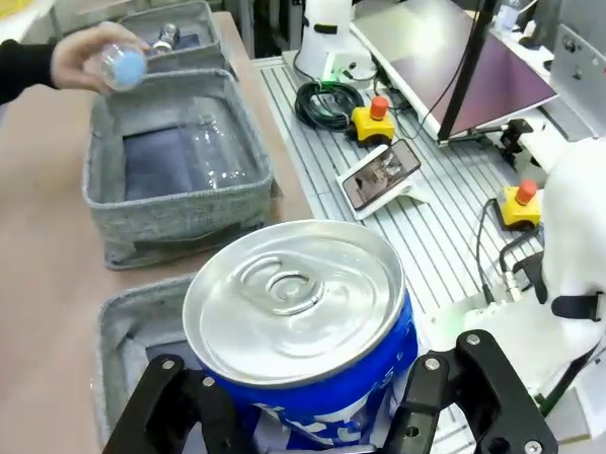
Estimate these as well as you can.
what is distance of the spot at pixel <93, 0> to the camera
Measure in mm. No need to be exact. Number only. -> 1407
i need the depth for the Plastic basket near <169, 198>
Measure in mm. No need to be exact. Number only. -> 367
Depth reading at the spot at pixel <15, 358> (mm)? No need to be exact. Number only. -> 341
What's the distance to the spot at pixel <212, 154> from the camera position (mm)? No need to be exact. Number only. -> 517
Which sits closer to the camera, the spot at pixel <377, 191> or the spot at pixel <405, 58>, in this frame? -> spot at pixel <377, 191>
Can you tell how far the spot at pixel <252, 274> is from the camera (mm)? No need to be exact. Number only. -> 124
Camera distance of the spot at pixel <253, 283> (mm)? No need to be exact. Number only. -> 121
